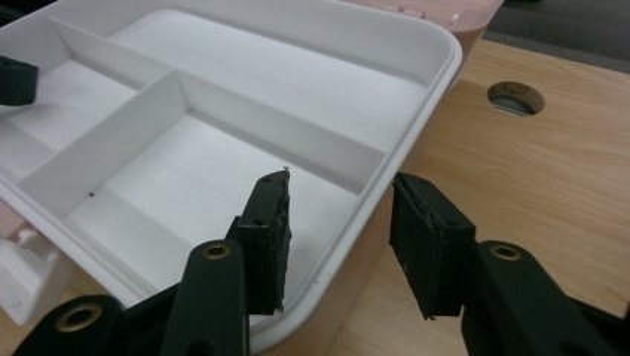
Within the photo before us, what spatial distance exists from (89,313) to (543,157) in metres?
0.30

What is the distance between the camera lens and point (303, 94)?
18.2 cm

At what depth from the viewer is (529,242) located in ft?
0.71

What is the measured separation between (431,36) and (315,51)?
0.240 ft

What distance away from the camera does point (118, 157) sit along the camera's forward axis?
0.514 feet

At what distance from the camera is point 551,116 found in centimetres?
28.3

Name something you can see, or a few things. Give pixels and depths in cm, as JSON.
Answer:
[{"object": "table", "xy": [516, 97], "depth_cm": 32.0}]

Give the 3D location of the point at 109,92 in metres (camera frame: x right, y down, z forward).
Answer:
(-0.121, -0.050, 0.189)

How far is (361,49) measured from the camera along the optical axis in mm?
183

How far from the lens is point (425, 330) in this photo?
0.19 metres

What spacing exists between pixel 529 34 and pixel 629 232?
4.830 ft

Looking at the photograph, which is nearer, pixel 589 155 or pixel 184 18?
pixel 184 18

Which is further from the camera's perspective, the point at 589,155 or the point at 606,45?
the point at 606,45

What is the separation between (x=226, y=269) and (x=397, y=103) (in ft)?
0.45

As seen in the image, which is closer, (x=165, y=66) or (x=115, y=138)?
(x=115, y=138)

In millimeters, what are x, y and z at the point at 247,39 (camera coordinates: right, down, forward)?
(-45, -93, 216)

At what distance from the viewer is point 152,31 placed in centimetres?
21.7

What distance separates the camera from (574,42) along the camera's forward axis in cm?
129.3
